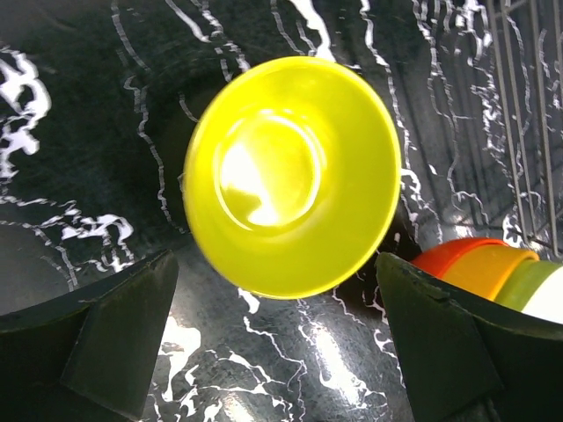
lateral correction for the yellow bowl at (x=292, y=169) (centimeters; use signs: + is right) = 0.7
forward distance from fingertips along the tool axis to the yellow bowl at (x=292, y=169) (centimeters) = 7.0
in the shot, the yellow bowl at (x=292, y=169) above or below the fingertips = above
